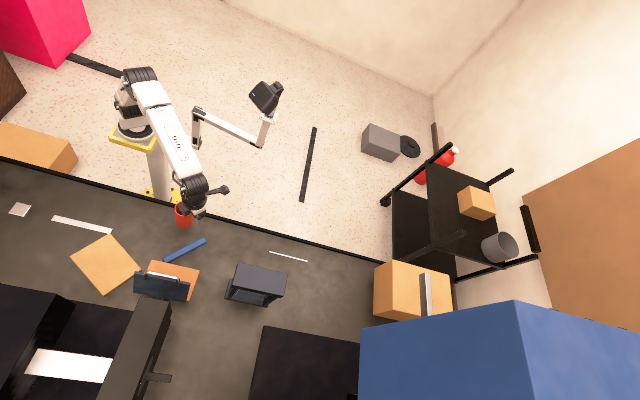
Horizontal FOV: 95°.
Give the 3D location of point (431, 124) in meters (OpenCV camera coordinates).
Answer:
(1.456, -0.986, 3.850)

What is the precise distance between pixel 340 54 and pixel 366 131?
1319 mm

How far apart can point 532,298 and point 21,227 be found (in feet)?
9.224

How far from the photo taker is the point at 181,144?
0.794 metres

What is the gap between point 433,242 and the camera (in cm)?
196.5

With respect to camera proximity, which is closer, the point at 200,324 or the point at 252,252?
the point at 200,324

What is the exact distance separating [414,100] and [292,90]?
1763mm

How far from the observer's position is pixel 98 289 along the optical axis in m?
1.033

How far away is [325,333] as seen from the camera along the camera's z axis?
1280mm

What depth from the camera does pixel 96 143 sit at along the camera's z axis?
84.13 inches

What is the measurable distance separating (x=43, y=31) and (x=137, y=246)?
2.015m

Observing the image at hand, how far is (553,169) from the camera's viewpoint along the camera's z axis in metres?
2.201

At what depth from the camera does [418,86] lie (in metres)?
4.015

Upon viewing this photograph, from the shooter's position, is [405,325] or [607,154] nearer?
[405,325]

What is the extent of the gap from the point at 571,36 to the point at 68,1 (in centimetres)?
391.0

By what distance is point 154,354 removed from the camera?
0.895 m

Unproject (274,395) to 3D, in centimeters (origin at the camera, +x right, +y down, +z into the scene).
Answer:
(-16.6, 71.4, 107.6)

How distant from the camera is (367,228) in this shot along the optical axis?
2.699 meters

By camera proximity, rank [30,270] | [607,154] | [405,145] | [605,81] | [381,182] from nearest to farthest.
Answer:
[30,270] → [607,154] → [605,81] → [381,182] → [405,145]

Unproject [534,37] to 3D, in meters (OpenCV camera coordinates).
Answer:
(2.000, -1.515, 2.748)

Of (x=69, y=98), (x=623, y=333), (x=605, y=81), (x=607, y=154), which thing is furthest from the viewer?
(x=69, y=98)

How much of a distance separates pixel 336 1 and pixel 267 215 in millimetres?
2543
